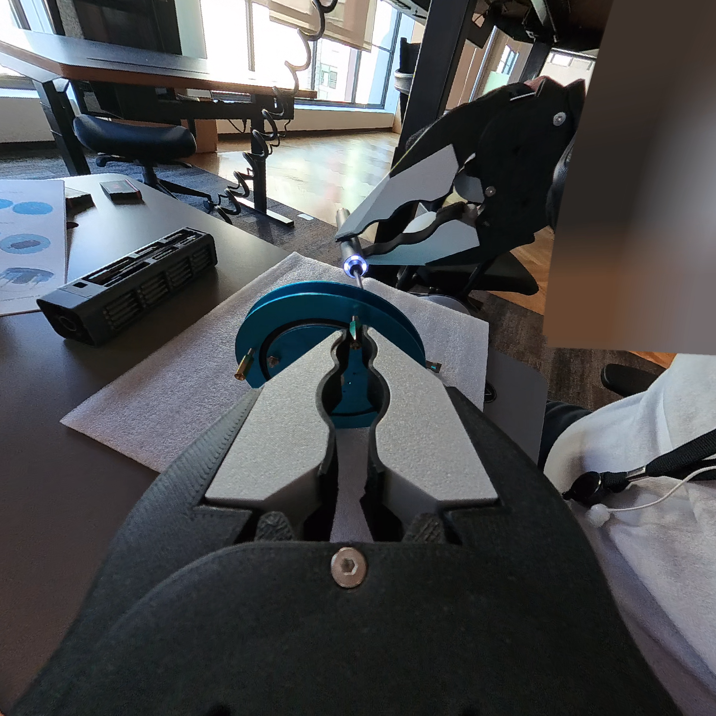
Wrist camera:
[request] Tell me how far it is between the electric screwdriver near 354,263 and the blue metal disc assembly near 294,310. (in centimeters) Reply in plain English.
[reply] roughly 6.6cm
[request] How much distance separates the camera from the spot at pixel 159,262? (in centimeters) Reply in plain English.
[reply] I'd estimate 28.8cm.
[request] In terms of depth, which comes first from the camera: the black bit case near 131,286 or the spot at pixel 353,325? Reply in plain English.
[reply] Closer: the spot at pixel 353,325
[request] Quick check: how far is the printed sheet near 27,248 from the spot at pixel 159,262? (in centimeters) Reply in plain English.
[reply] About 17.0cm apart.
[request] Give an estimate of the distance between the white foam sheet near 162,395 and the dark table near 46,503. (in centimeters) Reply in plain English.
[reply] Just about 8.4cm.
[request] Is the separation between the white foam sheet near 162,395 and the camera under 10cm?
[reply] no
